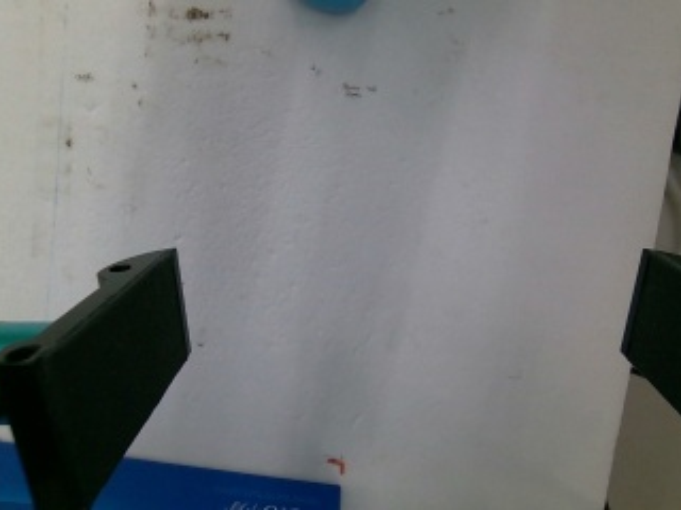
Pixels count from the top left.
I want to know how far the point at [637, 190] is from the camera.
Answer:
Estimated at 224 millimeters.
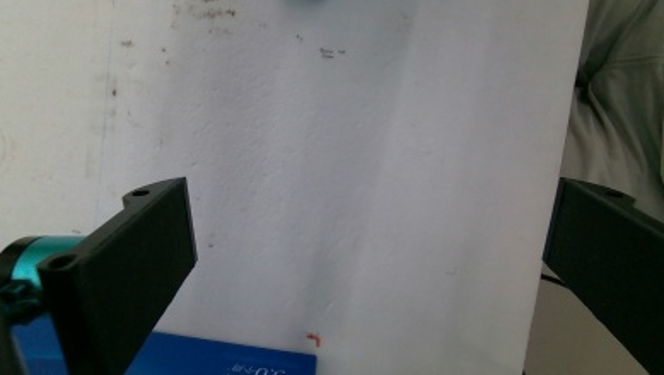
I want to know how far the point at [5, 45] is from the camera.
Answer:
Estimated at 234 millimeters.
